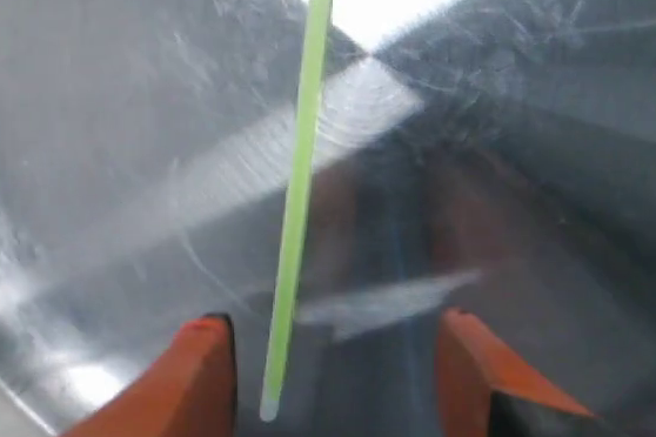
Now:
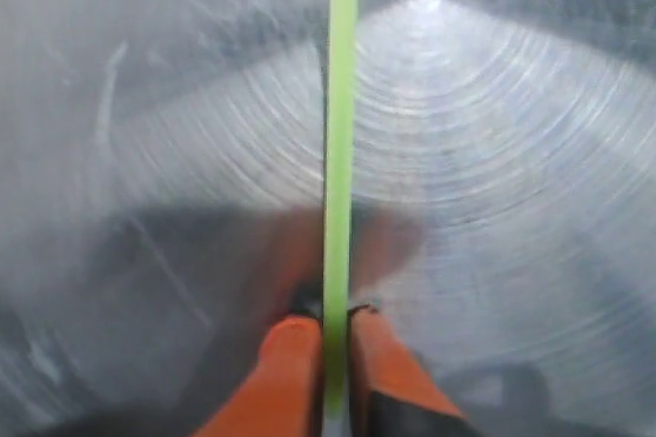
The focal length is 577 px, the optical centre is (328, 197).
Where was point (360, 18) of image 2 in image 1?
[325, 82]
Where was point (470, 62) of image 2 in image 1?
[410, 101]
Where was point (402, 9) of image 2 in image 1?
[354, 70]
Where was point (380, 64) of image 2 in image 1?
[341, 112]
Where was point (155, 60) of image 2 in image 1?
[184, 133]
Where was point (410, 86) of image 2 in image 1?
[367, 125]
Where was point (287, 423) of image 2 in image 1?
on the gripper
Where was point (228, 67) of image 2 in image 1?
[234, 131]
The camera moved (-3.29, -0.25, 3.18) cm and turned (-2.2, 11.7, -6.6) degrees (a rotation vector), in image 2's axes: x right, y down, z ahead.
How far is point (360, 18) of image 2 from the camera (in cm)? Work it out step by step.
Match in image 1: (325, 82)
Lens distortion: small
Corrected for the turn = (325, 82) rotated by (2.2, -11.7, 6.6) degrees = (220, 50)
Disparity in x = 220 - 360 = -140 px
Pixels from centre = 220 - 328 = -108 px
Depth = (focal length * move right - pixels from centre * move ahead) / disparity = (577 * (-3.29) - (-108) * 3.18) / (-140) = (-1898.33 - (-343.44)) / (-140) = -1554.89 / (-140) = 11.1 cm
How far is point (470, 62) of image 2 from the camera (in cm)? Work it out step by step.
Match in image 1: (410, 101)
Lens distortion: small
Corrected for the turn = (410, 101) rotated by (2.2, -11.7, 6.6) degrees = (304, 82)
Disparity in x = 304 - 470 = -166 px
Pixels from centre = 304 - 328 = -24 px
Depth = (focal length * move right - pixels from centre * move ahead) / disparity = (577 * (-3.29) - (-24) * 3.18) / (-166) = (-1898.33 - (-76.32)) / (-166) = -1822.01 / (-166) = 11.0 cm
